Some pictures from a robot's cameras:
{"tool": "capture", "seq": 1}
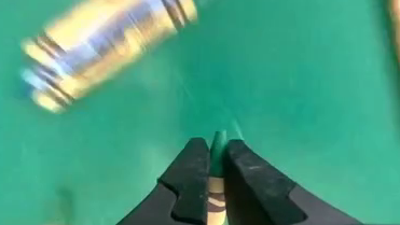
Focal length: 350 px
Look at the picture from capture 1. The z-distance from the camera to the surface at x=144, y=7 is fourteen centimetres.
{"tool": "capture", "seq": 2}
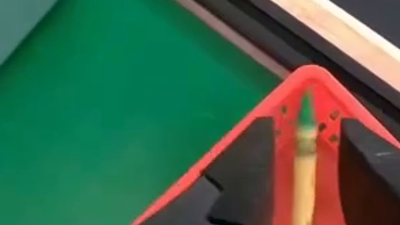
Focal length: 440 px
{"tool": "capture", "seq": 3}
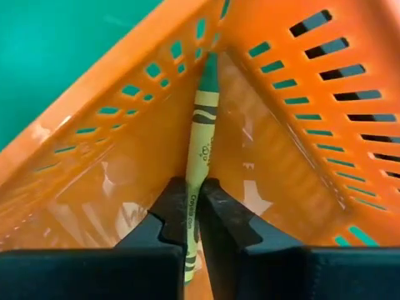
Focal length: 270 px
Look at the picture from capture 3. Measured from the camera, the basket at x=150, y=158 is ten centimetres away.
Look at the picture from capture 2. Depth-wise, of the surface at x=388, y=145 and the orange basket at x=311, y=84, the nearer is the surface at x=388, y=145.
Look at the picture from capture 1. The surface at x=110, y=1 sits fifteen centimetres from the camera.
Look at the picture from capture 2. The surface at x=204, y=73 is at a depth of twenty-two centimetres.
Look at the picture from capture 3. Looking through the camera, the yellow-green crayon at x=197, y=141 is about nine centimetres away.
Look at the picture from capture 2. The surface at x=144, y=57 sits twenty-three centimetres from the camera.
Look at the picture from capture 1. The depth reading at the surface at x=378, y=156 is sixteen centimetres.
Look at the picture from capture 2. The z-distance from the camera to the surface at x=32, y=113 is twenty-four centimetres.
